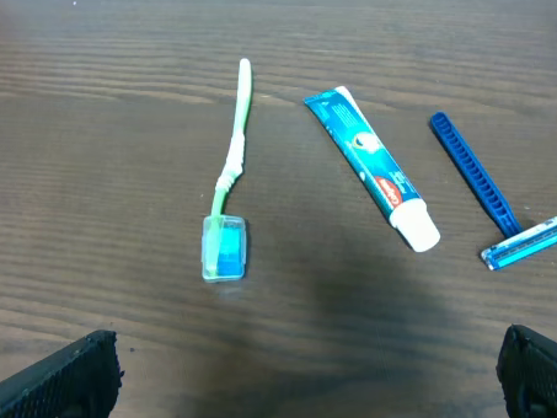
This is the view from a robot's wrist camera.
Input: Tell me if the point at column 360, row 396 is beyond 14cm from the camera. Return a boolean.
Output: true
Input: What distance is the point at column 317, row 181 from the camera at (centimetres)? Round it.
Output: 25cm
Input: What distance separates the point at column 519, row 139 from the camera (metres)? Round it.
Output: 0.26m
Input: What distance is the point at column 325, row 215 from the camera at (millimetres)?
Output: 239mm
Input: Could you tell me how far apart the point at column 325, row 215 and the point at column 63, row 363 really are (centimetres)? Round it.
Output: 18cm
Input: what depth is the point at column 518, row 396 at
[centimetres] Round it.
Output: 8cm
